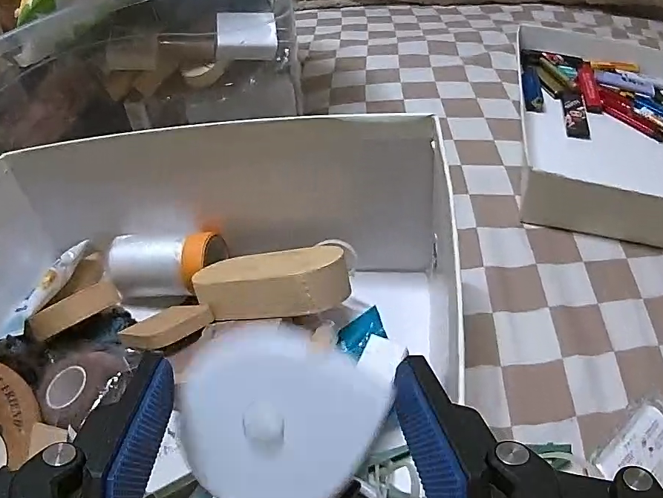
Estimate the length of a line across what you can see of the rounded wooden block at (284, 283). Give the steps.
Real size ≈ 8.5 cm
Opposite edges: (196, 296), (348, 275)
Size in the image = √((348 - 196)² + (296 - 275)²) = 153 px
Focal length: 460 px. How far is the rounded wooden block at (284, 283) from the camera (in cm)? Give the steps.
Distance = focal length × real size / size in the image = 460 × 8.5 / 153 = 25.6 cm
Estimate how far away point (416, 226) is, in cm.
26.4
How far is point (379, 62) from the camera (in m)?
0.520
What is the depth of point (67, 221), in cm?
32.9
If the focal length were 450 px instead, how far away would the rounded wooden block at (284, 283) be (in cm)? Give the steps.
Distance = focal length × real size / size in the image = 450 × 8.5 / 153 = 25.0 cm
